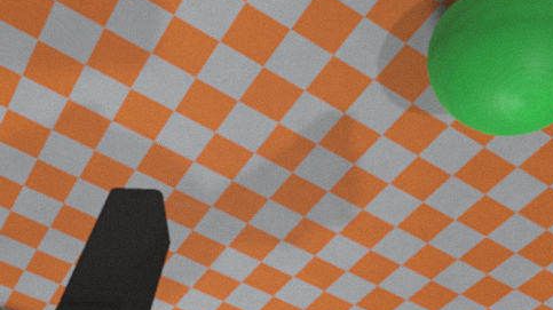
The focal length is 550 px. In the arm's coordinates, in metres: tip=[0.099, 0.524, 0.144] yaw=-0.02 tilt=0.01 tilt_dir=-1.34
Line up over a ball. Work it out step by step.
Ball: pixel (508, 58)
Going straight down, the gripper lands at: (343, 14)
Offset right in the picture ≈ 0.036 m
Offset up in the picture ≈ 0.007 m, after correcting for the viewing angle (in raw pixels, the point is below the landing spot)
Picture right, in the arm's axes = (cos(yaw), sin(yaw)) = (cos(-0.02), sin(-0.02)) = (1.000, -0.020)
Picture up, in the arm's axes = (-sin(yaw), cos(yaw)) = (0.020, 1.000)
Move = offset right × picture right + offset up × picture up = 0.036 × (1.000, -0.020) + 0.007 × (0.020, 1.000) = (0.036, 0.006) m
New position = tip + move = (0.099, 0.524) + (0.036, 0.006) = (0.135, 0.530) m
Distance to move = √(0.036² + 0.006²) = 0.036 m
Lined up before the move (within 0.02 m)? 0.036 ≥ 0.02, so no
